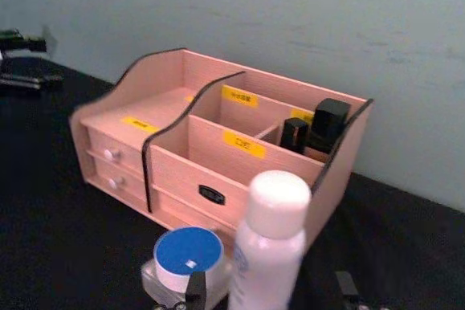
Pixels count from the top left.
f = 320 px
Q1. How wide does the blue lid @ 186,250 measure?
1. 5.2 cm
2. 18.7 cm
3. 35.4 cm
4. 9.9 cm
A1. 1. 5.2 cm

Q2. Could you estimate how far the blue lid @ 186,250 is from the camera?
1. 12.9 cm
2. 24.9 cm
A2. 2. 24.9 cm

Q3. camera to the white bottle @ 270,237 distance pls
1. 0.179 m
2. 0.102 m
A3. 1. 0.179 m

